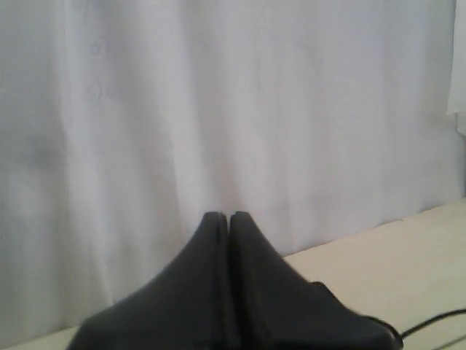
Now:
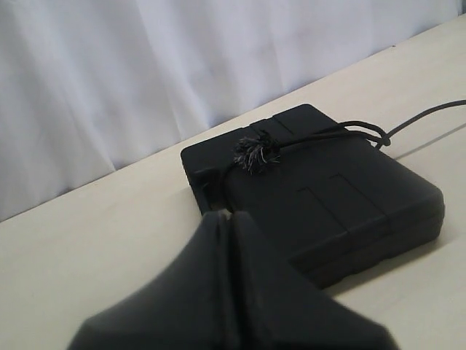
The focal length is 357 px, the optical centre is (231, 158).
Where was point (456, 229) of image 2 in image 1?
out of view
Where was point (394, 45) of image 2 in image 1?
[402, 219]
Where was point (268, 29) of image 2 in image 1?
[285, 192]
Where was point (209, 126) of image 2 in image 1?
hidden
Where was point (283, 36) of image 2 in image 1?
[298, 199]
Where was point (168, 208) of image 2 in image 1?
out of view
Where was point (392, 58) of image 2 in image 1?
[400, 234]
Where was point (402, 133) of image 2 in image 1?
[412, 333]
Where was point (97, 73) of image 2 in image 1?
[123, 216]
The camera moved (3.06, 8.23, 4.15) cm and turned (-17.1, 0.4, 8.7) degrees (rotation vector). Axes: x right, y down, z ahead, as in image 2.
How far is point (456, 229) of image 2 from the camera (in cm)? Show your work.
Match in image 1: out of view, so can't triangulate
Estimated depth ≈ 35.5 cm
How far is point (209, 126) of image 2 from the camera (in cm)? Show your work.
Match in image 1: hidden, so can't triangulate
Estimated depth ≈ 74.3 cm
